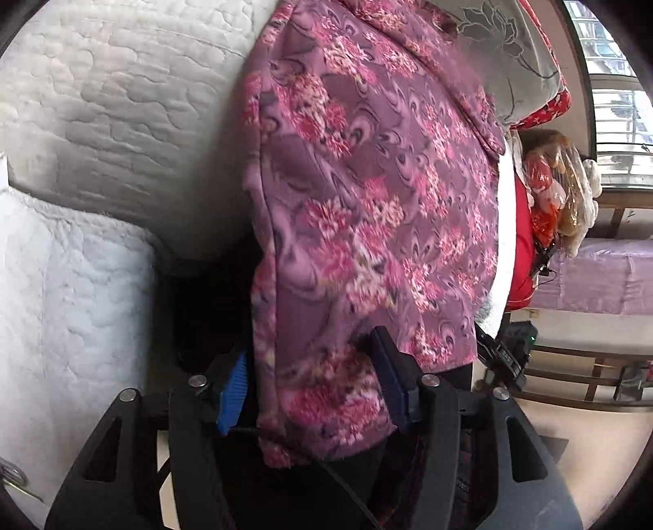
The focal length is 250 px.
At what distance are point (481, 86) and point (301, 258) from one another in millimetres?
452

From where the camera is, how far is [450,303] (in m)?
0.22

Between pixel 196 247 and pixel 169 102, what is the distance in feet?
0.36

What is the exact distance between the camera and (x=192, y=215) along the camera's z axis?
0.500 ft

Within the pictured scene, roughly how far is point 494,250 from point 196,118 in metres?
0.42

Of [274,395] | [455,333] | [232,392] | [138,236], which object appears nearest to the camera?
[232,392]

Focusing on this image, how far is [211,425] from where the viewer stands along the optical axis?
2.40 inches

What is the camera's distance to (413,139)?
0.18 m

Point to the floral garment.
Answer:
[367, 212]

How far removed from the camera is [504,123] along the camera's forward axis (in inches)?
17.30

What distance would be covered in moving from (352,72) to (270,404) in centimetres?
20.5

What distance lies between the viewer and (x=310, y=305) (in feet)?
0.35

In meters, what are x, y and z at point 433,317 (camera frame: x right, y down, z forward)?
(0.102, 0.044, 0.204)

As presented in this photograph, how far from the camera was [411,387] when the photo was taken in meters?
0.08

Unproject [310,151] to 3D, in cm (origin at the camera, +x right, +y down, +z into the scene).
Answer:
(-0.4, -5.9, 11.6)

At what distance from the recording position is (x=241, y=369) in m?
0.09

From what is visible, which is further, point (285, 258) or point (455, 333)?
point (455, 333)

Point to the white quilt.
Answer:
(123,102)

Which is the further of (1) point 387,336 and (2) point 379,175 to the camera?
(2) point 379,175
